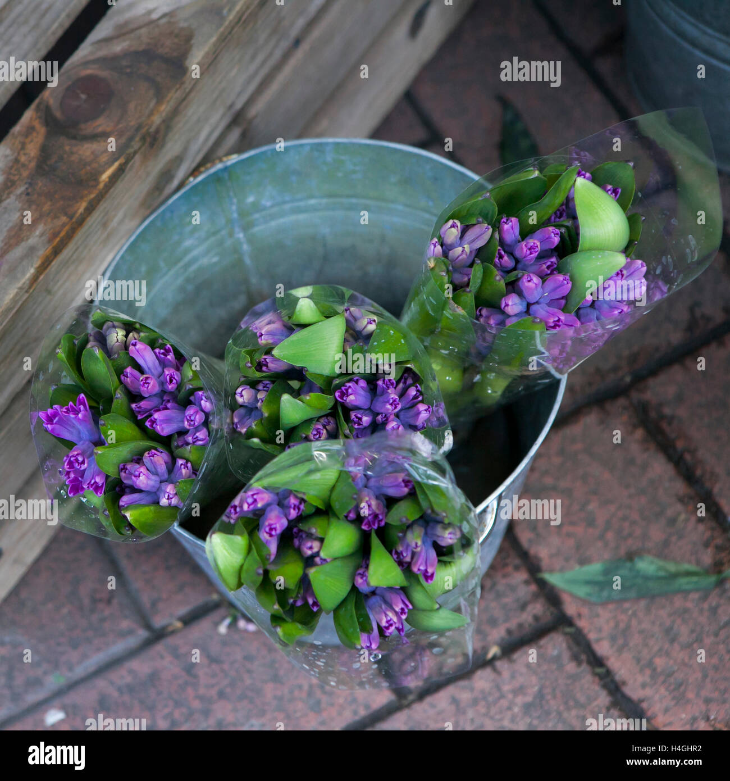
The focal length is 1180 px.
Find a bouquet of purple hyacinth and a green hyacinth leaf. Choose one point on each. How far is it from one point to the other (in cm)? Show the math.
Bouquet of purple hyacinth: at (561, 258), depth ≈ 68.6 cm
Green hyacinth leaf: at (599, 218), depth ≈ 66.1 cm
Gap in the image plane ≈ 2.6 cm
Depth gap = 68.6 − 66.1 = 2.5 cm
Straight-line distance = √(gap in the image plane² + depth gap²) = √(2.6² + 2.5²) = 3.6 cm
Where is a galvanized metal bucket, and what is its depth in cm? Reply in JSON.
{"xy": [323, 245], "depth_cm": 86.7}
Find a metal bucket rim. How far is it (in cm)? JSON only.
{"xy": [345, 140], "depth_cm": 79.1}
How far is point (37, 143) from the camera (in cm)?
74.6
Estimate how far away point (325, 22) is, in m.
0.87
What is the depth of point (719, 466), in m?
0.99
